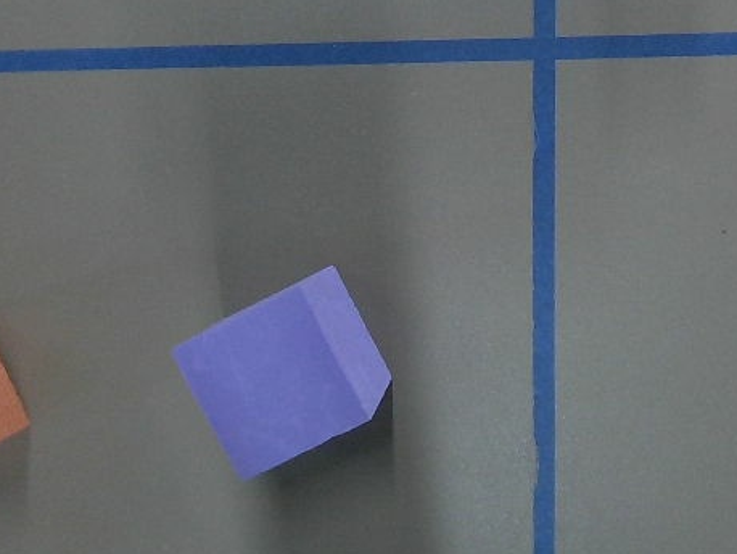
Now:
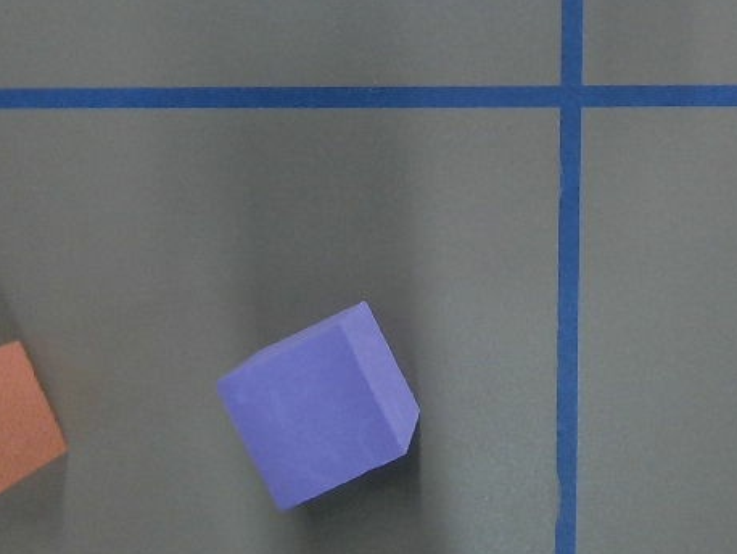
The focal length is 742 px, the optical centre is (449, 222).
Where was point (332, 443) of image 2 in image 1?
[297, 409]
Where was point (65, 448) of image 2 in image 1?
[27, 422]
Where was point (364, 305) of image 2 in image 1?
[332, 269]
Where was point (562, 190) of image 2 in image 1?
[536, 147]
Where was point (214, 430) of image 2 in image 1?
[181, 401]
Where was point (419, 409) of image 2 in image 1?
[391, 375]
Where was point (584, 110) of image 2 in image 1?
[558, 62]
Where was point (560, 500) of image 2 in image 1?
[539, 466]
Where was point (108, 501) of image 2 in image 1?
[74, 476]
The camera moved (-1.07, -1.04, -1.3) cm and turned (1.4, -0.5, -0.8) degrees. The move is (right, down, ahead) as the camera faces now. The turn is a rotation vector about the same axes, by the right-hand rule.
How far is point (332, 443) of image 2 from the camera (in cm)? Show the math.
Match in image 1: (297, 409)
Lens distortion: small
Corrected for the turn = (297, 409) rotated by (-1.4, 0.5, 0.8) degrees = (300, 426)
Shift in x = 300 - 332 = -32 px
Pixels from centre = 300 - 449 = -149 px
Depth = (focal length * move right - pixels from centre * move ahead) / shift = (742 * (-1.07) - (-149) * (-1.3)) / (-32) = (-793.94 - 193.7) / (-32) = -987.64 / (-32) = 30.9 cm
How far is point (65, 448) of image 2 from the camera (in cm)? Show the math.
Match in image 1: (27, 422)
Lens distortion: small
Corrected for the turn = (27, 422) rotated by (-1.4, 0.5, 0.8) degrees = (30, 435)
Shift in x = 30 - 65 = -35 px
Pixels from centre = 30 - 449 = -419 px
Depth = (focal length * move right - pixels from centre * move ahead) / shift = (742 * (-1.07) - (-419) * (-1.3)) / (-35) = (-793.94 - 544.7) / (-35) = -1338.64 / (-35) = 38.2 cm
